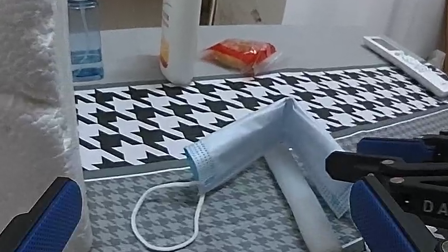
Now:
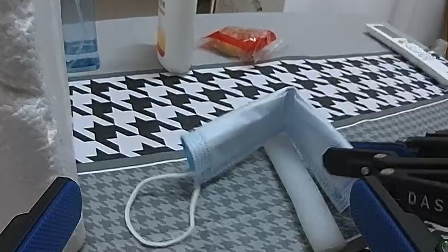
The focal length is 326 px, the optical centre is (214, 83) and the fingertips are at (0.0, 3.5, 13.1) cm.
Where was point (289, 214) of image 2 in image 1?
[288, 220]
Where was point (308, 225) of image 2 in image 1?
[306, 231]
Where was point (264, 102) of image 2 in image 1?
[264, 113]
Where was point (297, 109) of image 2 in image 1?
[296, 119]
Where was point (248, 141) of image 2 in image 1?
[249, 151]
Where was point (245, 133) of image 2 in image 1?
[246, 143]
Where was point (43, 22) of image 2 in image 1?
[59, 37]
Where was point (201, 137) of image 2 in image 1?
[203, 147]
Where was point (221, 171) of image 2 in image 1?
[224, 180]
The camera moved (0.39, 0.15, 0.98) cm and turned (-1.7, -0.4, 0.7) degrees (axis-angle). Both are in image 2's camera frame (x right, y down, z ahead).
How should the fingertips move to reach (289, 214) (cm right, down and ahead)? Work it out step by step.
Same point in image 1: (288, 220)
Lens distortion: too large to triangulate
Depth by eye ≈ 20.2 cm
Right of the camera ≈ 5.0 cm
Down from the camera ≈ 8.8 cm
Offset = (right, down, depth) - fingertips = (5.0, 8.8, 20.2) - (0.0, 3.5, 13.1) = (5.0, 5.3, 7.1) cm
Between the fingers? no
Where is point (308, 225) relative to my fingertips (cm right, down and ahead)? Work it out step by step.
Same point in image 1: (306, 231)
Lens distortion: too large to triangulate
Depth by eye ≈ 18.4 cm
Right of the camera ≈ 5.9 cm
Down from the camera ≈ 8.9 cm
Offset = (right, down, depth) - fingertips = (5.9, 8.9, 18.4) - (0.0, 3.5, 13.1) = (5.9, 5.4, 5.3) cm
Between the fingers? no
